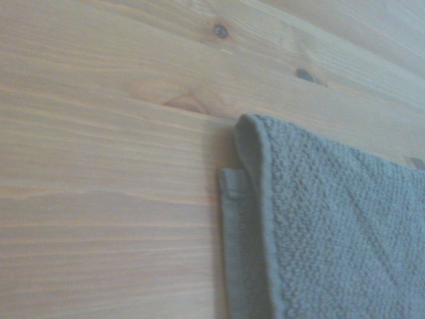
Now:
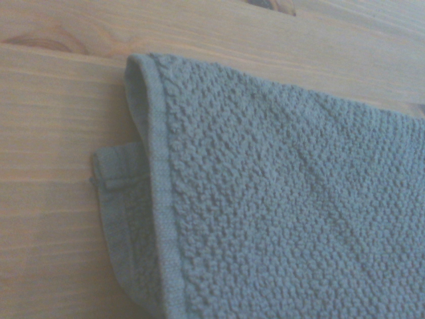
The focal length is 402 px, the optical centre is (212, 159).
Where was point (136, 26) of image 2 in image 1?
[234, 94]
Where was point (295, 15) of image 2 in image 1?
[327, 86]
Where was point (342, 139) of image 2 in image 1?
[373, 183]
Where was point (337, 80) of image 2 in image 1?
[357, 136]
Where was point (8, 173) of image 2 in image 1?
[175, 197]
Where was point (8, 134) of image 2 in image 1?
[173, 170]
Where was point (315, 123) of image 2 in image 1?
[356, 170]
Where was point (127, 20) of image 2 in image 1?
[229, 90]
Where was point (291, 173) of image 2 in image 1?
[345, 206]
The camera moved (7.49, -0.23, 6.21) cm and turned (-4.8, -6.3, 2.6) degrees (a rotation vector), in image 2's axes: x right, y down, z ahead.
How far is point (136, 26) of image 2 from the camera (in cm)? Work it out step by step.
In image 1: (234, 94)
Lens distortion: small
Corrected for the turn = (234, 94) rotated by (4.8, 6.3, -2.6) degrees = (276, 56)
Disparity in x = 276 − 136 = 140 px
Pixels from centre = 276 − 212 = 64 px
Depth = (focal length × move right − pixels from centre × move ahead) / disparity = (402 × 7.49 − 64 × 6.21) / 140 = (3010.98 − 397.44) / 140 = 2613.54 / 140 = 18.7 cm
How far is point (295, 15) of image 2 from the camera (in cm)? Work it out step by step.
In image 1: (327, 86)
Lens distortion: small
Corrected for the turn = (327, 86) rotated by (4.8, 6.3, -2.6) degrees = (375, 40)
Disparity in x = 375 − 295 = 80 px
Pixels from centre = 375 − 212 = 163 px
Depth = (focal length × move right − pixels from centre × move ahead) / disparity = (402 × 7.49 − 163 × 6.21) / 80 = (3010.98 − 1012.23) / 80 = 1998.75 / 80 = 25.0 cm
